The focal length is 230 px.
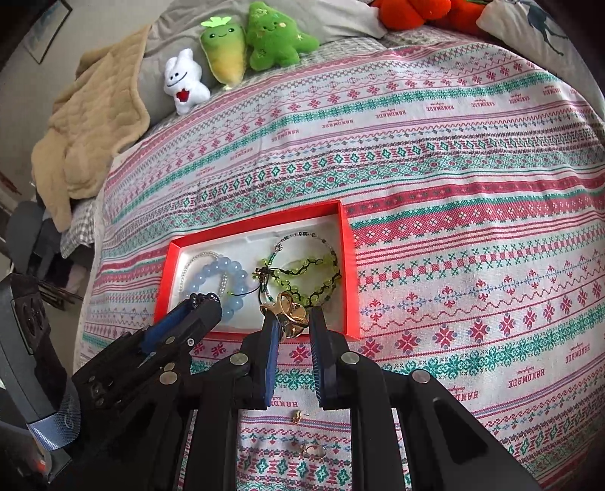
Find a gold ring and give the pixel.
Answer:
[289,313]

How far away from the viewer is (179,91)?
1.470 feet

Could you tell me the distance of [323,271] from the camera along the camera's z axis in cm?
16.3

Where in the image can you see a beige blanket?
[94, 125]

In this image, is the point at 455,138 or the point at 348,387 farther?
the point at 455,138

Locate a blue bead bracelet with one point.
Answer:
(221, 269)

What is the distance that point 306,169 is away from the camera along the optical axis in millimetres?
251

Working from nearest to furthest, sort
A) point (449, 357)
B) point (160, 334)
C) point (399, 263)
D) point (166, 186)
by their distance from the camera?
point (449, 357), point (160, 334), point (399, 263), point (166, 186)

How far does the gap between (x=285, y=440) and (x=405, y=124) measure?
14.28 inches

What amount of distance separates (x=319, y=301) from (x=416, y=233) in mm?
106

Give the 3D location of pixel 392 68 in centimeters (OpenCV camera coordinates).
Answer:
(14.5, -28.0, 24.2)

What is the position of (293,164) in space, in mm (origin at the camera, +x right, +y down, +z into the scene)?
(-3, -106, 260)

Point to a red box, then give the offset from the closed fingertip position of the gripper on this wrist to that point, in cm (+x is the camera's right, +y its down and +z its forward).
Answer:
(348, 264), offset (3.3, -3.0, 2.1)

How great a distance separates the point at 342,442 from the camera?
0.443 feet

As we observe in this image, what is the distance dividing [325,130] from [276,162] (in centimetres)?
7.8

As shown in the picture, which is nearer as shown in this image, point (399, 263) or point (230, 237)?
point (399, 263)

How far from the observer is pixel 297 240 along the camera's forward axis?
18.2 centimetres

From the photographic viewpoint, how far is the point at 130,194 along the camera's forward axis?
433mm

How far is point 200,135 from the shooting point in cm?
35.9

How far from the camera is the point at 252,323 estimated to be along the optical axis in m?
0.174

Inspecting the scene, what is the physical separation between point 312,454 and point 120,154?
77.6 centimetres
